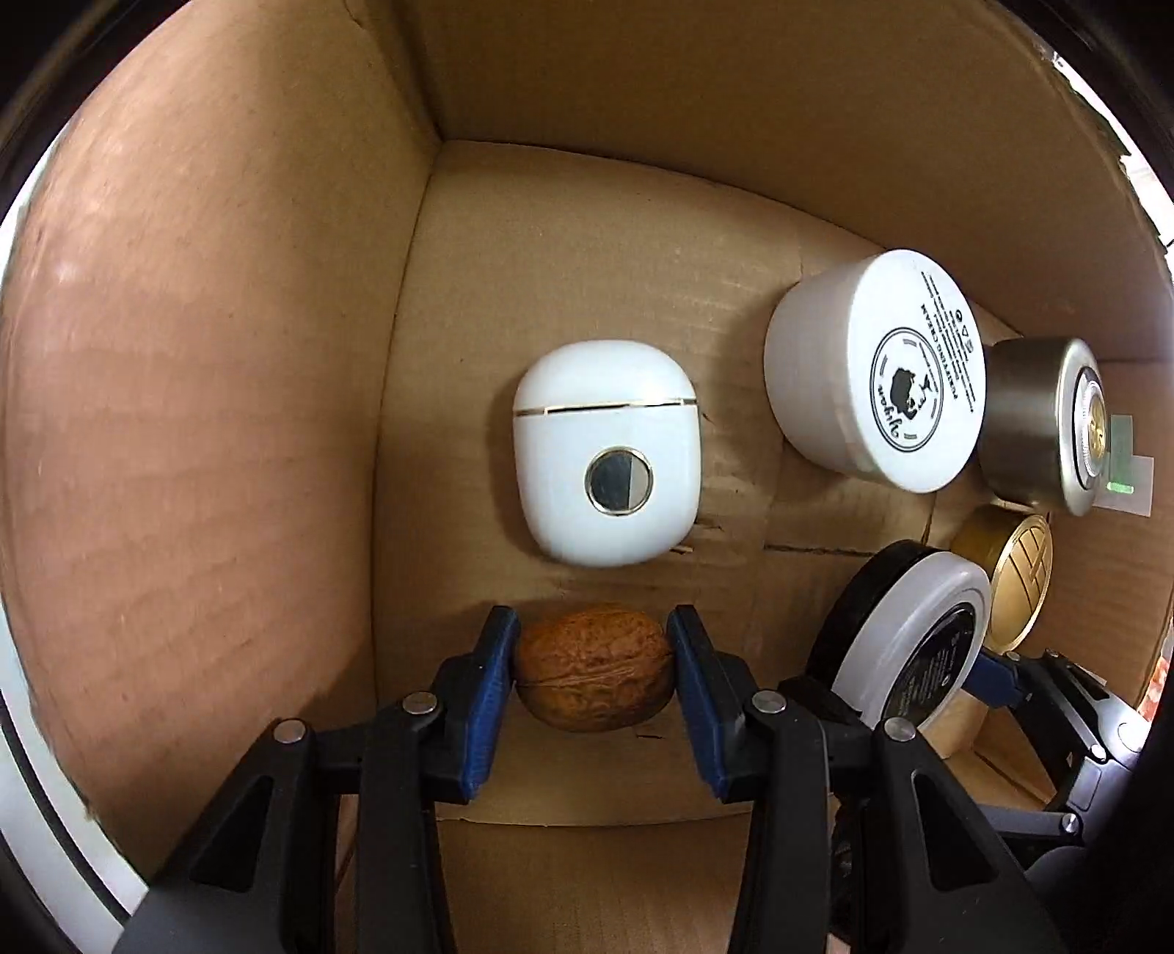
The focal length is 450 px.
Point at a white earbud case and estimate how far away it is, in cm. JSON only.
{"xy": [606, 470], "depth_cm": 9.9}
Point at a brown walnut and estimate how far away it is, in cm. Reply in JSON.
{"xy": [593, 668], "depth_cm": 9.3}
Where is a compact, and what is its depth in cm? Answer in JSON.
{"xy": [910, 646], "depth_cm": 8.8}
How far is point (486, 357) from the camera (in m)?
0.115
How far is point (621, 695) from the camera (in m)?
0.092
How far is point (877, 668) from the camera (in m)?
0.091
